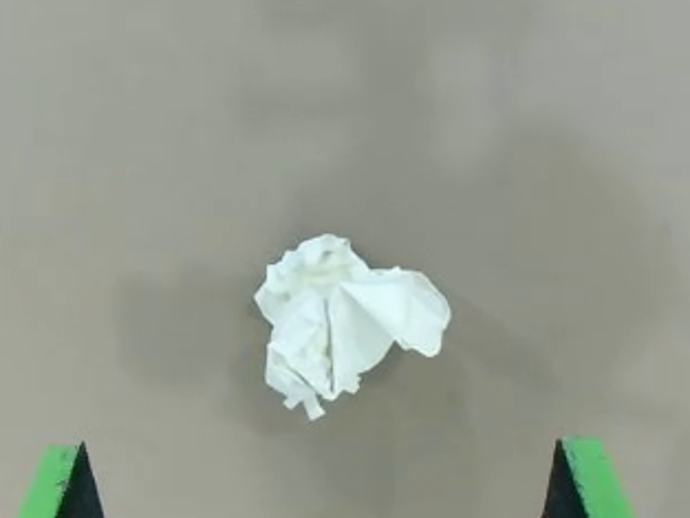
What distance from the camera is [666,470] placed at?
0.245 metres

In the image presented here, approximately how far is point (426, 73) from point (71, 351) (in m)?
0.148

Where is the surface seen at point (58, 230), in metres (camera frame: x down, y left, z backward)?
(-0.009, 0.094, -0.252)

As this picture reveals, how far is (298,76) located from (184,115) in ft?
0.124

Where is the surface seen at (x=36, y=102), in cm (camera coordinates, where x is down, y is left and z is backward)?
(-5.1, 10.1, -24.5)

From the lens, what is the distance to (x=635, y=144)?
0.750ft

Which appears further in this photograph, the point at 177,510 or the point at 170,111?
the point at 177,510

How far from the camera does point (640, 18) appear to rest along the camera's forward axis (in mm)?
222

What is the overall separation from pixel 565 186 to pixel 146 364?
145 millimetres

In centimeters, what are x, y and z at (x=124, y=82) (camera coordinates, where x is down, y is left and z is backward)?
(-5.5, 6.9, -24.1)

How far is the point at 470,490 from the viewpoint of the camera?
0.253 m

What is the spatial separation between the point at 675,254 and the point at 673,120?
0.136ft

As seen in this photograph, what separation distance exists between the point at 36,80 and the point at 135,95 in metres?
0.036

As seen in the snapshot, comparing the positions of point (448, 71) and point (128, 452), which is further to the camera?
point (128, 452)

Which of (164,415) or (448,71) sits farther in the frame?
(164,415)

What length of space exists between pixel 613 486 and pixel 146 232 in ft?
0.573

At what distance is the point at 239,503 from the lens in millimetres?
263

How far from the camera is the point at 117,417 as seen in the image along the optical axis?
0.262 metres

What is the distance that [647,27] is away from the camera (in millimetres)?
222

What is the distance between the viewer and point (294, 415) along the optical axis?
25.5 centimetres

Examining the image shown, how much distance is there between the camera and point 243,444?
259 mm
